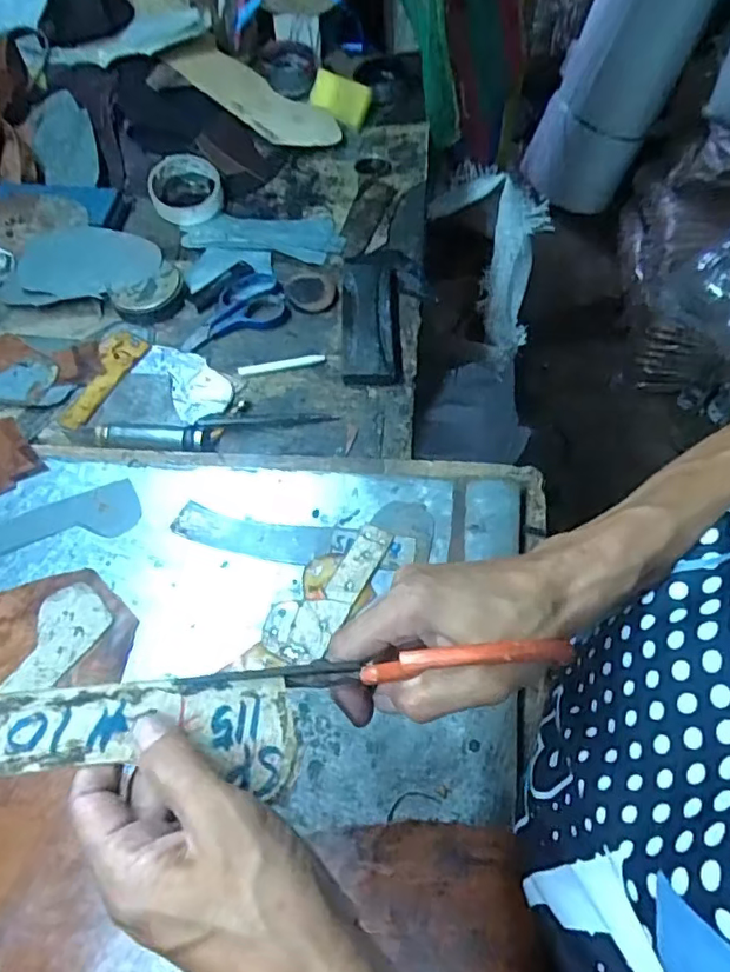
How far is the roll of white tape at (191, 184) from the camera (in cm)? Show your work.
Endpoints: (148, 191), (223, 191)
Actual size ≈ 9.2 cm
Size in the image = 223 - 148 = 75 px
Focal length ≈ 670 px
Distance from the camera = focal length × actual size / size in the image = 670 × 9.2 / 75 = 82.2 cm
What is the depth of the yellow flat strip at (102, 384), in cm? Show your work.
Endpoints: (135, 334), (59, 424)
Actual size ≈ 11.7 cm
Size in the image = √((135 - 59)² + (424 - 334)²) = 118 px
Distance from the camera = focal length × actual size / size in the image = 670 × 11.7 / 118 = 66.4 cm
